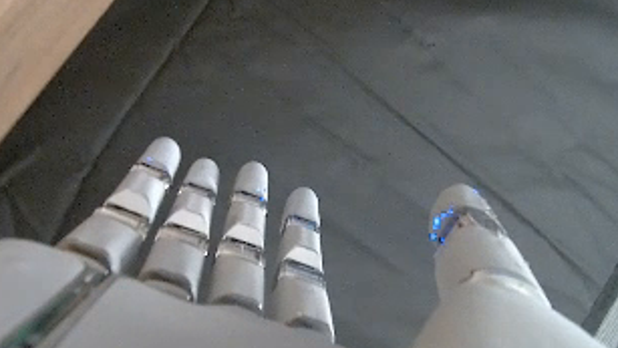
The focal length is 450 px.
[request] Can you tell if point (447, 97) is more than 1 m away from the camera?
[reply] No.
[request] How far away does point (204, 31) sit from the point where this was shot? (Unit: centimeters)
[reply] 57.1 cm.
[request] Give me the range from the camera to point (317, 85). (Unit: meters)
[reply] 0.611 m.
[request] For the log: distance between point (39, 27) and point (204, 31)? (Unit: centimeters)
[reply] 21.0 cm.
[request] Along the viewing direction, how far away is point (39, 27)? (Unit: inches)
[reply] 15.6 in.
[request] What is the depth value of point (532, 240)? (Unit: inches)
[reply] 28.3 in.
